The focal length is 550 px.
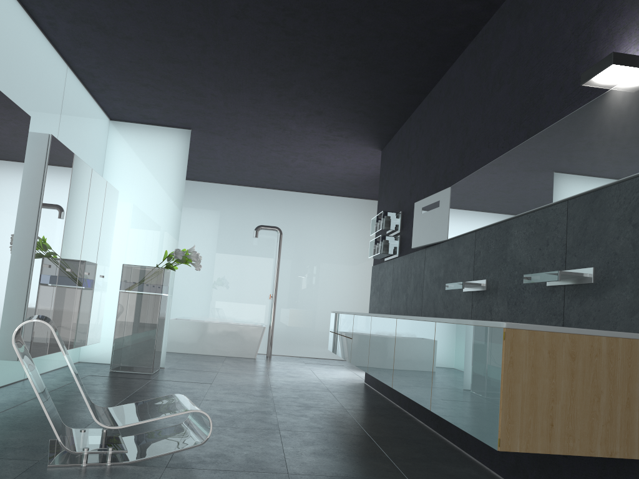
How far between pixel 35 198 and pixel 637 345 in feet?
17.0

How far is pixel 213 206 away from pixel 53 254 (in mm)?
6899

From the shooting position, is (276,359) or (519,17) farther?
(276,359)

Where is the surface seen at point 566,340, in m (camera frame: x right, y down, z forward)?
(1.11, 0.40, 2.48)

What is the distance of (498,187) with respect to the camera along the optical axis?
4336 mm

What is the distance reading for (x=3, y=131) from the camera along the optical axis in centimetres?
446

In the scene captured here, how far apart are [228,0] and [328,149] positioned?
14.6 feet

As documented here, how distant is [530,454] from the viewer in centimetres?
355

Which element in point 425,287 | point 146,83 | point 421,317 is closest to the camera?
point 421,317

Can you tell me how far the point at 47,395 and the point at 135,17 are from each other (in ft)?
12.2

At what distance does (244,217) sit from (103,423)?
939cm

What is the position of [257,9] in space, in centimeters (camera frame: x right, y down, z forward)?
(-57, -224, 512)

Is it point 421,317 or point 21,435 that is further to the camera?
point 21,435

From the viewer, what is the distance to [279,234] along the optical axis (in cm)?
1195

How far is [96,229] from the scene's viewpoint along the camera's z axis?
7219 millimetres

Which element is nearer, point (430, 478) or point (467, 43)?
point (430, 478)

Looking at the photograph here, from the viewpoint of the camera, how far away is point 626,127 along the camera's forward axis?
2.85 meters

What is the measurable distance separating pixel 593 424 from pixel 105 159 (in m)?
8.01

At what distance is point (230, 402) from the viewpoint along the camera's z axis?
19.7ft

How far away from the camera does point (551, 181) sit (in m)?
3.55

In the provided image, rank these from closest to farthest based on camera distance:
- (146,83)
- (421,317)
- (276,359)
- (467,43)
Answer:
(421,317) < (467,43) < (146,83) < (276,359)

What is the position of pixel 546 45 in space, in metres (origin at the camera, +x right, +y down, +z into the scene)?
(1.59, -1.44, 3.86)

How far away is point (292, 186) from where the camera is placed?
12.4m
